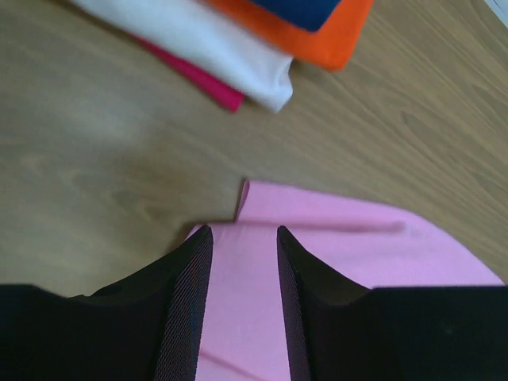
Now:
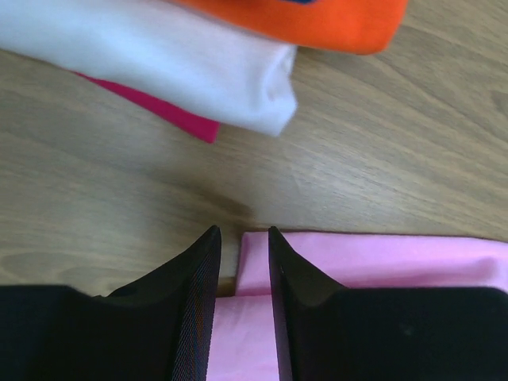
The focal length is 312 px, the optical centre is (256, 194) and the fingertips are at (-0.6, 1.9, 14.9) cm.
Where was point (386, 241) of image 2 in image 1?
[336, 200]
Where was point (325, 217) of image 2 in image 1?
[297, 176]
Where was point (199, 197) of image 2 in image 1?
[217, 149]
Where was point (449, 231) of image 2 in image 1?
[376, 199]
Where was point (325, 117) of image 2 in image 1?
[302, 110]
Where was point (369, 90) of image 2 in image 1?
[330, 98]
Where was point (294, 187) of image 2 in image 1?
[280, 153]
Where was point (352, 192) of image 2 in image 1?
[316, 163]
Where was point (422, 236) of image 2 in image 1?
[359, 199]
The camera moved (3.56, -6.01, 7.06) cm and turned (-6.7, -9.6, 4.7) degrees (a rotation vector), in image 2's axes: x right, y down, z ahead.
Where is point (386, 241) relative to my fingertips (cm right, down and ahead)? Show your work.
In image 1: (336, 200)
Lens distortion: small
Corrected for the turn = (336, 200) rotated by (6.7, 9.6, -4.7) degrees = (394, 153)
Disparity in y = 153 - 241 = -88 px
Pixels from centre = 153 - 194 = -41 px
Depth = (focal length * move down - pixels from centre * move ahead) / disparity = (312 * (-6.01) - (-41) * 7.06) / (-88) = (-1875.12 - (-289.46)) / (-88) = -1585.66 / (-88) = 18.0 cm
Right of the camera = (x - centre x) * depth / focal length = (386 - 256) * 18.0 / 312 = 7.5 cm
Down from the camera = (y - centre y) * depth / focal length = (241 - 194) * 18.0 / 312 = 2.7 cm
From the fingertips = (right, down, depth) - fingertips = (7.5, 2.7, 18.0) - (-0.6, 1.9, 14.9) = (8.1, 0.8, 3.1) cm
Would closing now pinch that exact spot? no
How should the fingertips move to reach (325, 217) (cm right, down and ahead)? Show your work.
In image 1: (297, 176)
Lens distortion: small
Corrected for the turn = (297, 176) rotated by (6.7, 9.6, -4.7) degrees = (350, 132)
Disparity in y = 132 - 217 = -85 px
Pixels from centre = 132 - 194 = -62 px
Depth = (focal length * move down - pixels from centre * move ahead) / disparity = (312 * (-6.01) - (-62) * 7.06) / (-85) = (-1875.12 - (-437.72)) / (-85) = -1437.4 / (-85) = 16.9 cm
Right of the camera = (x - centre x) * depth / focal length = (325 - 256) * 16.9 / 312 = 3.7 cm
Down from the camera = (y - centre y) * depth / focal length = (217 - 194) * 16.9 / 312 = 1.2 cm
From the fingertips = (right, down, depth) - fingertips = (3.7, 1.2, 16.9) - (-0.6, 1.9, 14.9) = (4.3, -0.7, 2.0) cm
Would closing now pinch that exact spot? no
